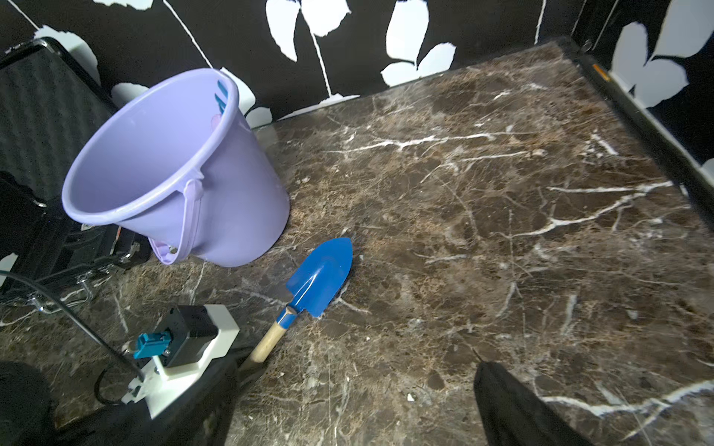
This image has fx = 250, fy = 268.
Question: How far forward, along the gripper's axis, is the blue trowel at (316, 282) from the tips of the jaws? Tell me briefly.
Answer: 17.5 centimeters more.

Question: Figure out whether the blue trowel lies left or right of the hand. Tell me briefly.
Answer: Confirmed: left.

